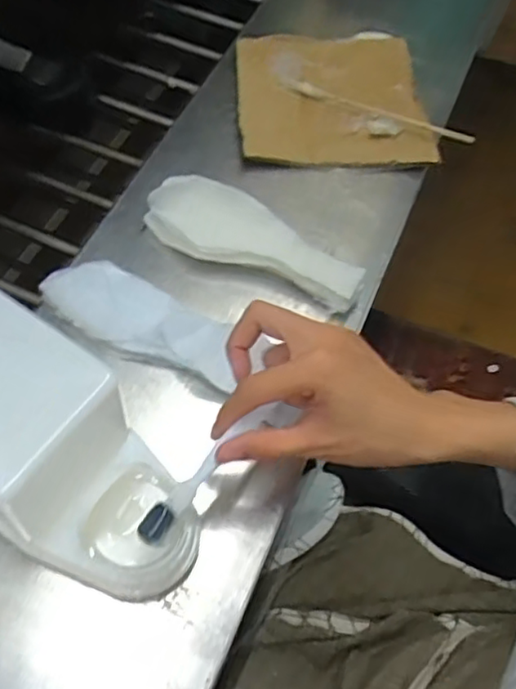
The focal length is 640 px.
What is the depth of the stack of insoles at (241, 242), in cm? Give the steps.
Edges: (148, 197), (362, 281)
True size ≈ 18.7 cm
Size in the image = √((362 - 148)² + (281 - 197)²) = 230 px
Distance = focal length · true size / size in the image = 640 · 18.7 / 230 = 52.0 cm
